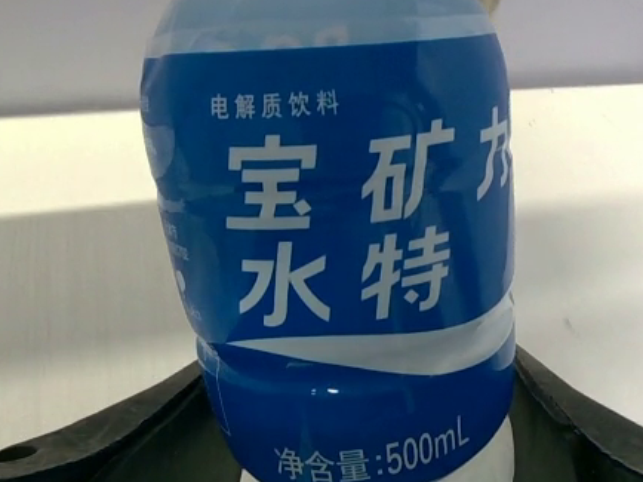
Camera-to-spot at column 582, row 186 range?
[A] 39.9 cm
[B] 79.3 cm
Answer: A
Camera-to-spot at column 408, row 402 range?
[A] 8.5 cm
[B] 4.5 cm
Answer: A
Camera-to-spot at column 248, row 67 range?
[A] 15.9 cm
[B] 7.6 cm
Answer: B
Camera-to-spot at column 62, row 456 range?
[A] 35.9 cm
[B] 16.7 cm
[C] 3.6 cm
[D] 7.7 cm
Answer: D
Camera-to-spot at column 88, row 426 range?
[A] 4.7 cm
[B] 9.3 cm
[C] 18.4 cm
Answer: B
